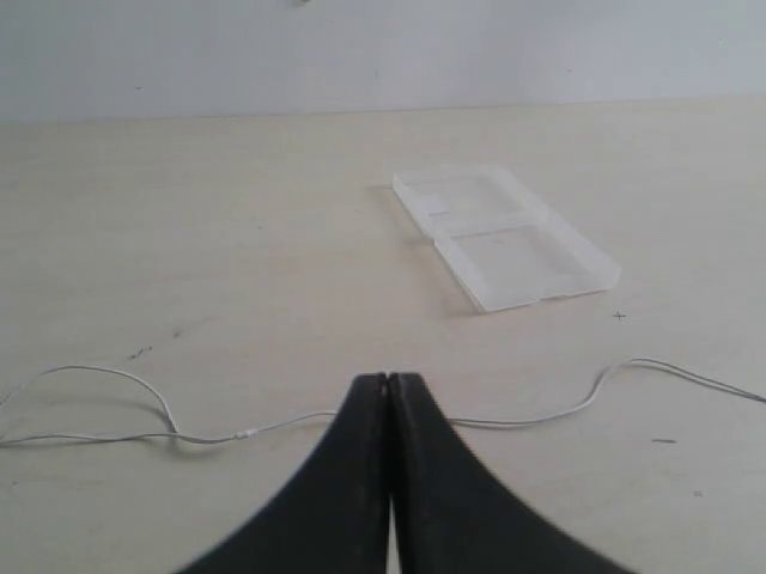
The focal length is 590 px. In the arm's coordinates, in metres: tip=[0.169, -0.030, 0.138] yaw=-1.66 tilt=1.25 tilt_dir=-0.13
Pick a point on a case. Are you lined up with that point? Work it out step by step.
Case: pixel (503, 239)
Going straight down, the gripper lands: below the picture
Offset right in the picture ≈ 0.120 m
Offset up in the picture ≈ 0.317 m
Picture right, in the arm's axes = (cos(yaw), sin(yaw)) = (cos(-1.66), sin(-1.66)) = (-0.089, -0.996)
Picture up, in the arm's axes = (-sin(yaw), cos(yaw)) = (0.996, -0.089)
Move = offset right * picture right + offset up * picture up = 0.120 * (-0.089, -0.996) + 0.317 * (0.996, -0.089) = (0.305, -0.148) m
Goal = tip + move = (0.169, -0.030) + (0.305, -0.148) = (0.474, -0.178) m
Length of the move = sqrt(0.305^2 + (-0.148)^2) = 0.339 m
Lined up (within 0.02 m)? 0.339 >= 0.02, so no
